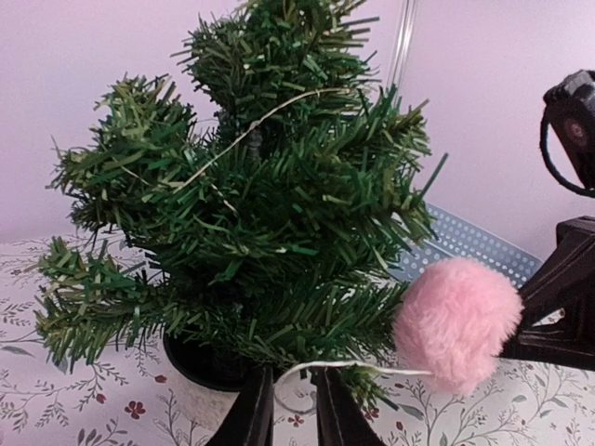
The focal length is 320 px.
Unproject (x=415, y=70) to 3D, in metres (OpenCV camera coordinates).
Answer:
(0.328, -0.405, 0.758)

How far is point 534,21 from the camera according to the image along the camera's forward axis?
0.486 m

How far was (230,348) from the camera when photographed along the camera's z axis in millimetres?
186

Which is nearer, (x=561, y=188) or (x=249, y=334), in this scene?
(x=249, y=334)

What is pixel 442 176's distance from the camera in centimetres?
74.5

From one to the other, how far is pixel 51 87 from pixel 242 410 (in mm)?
475

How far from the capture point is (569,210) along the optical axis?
0.510 m

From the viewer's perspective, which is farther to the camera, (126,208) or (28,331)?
(28,331)

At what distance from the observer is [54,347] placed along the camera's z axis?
11.9 cm

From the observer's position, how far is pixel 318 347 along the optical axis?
0.429 feet

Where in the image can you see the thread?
(348, 363)

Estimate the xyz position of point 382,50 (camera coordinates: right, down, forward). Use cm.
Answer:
(23.2, -44.4, 73.6)

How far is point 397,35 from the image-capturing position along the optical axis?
0.747 m

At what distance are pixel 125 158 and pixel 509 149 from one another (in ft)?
2.503

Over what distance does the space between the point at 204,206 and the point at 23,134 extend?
0.410m

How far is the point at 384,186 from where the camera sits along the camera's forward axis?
0.340ft

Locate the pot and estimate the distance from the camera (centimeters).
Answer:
(197, 402), 18.0 centimeters

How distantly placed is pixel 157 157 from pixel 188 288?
80 millimetres

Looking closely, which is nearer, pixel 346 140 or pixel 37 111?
pixel 346 140
